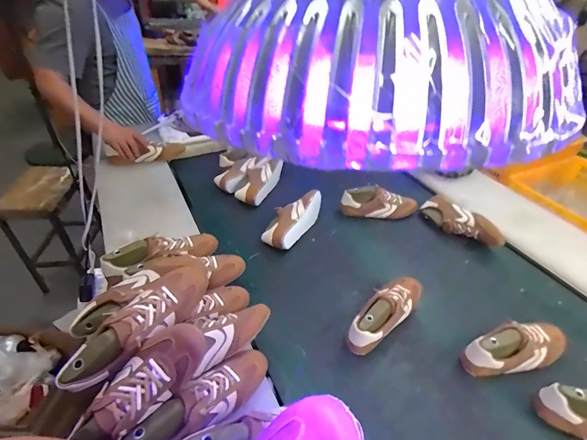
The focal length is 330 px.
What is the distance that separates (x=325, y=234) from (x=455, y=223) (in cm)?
41.2

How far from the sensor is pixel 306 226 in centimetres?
103.6

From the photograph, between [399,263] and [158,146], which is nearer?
[399,263]

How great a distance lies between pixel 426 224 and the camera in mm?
1097

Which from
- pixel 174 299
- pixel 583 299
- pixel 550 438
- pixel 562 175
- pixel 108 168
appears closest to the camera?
pixel 174 299

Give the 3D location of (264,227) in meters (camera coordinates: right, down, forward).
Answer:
(-0.089, 0.023, 1.024)

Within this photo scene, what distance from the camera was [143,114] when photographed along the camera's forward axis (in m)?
1.64

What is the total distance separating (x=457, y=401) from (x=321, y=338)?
0.992ft

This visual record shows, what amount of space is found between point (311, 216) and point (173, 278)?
1.789ft

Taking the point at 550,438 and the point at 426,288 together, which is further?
the point at 426,288

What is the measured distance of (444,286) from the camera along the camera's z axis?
88.6 centimetres

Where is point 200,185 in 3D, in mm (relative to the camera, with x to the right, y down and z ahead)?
(-353, -129, 1246)

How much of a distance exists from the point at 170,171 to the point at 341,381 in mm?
955

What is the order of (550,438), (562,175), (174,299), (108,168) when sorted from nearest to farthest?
(174,299) → (550,438) → (108,168) → (562,175)

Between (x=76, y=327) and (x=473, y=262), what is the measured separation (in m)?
1.02

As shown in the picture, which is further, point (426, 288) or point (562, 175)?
point (562, 175)

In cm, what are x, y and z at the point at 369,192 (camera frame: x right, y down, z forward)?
(25.3, -9.2, 109.8)

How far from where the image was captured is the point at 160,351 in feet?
1.62

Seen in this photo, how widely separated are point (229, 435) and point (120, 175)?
1033 millimetres

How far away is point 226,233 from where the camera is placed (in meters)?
1.01

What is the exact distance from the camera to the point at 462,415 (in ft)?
2.14

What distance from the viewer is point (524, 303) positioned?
879 millimetres

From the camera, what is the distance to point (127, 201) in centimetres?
123.0
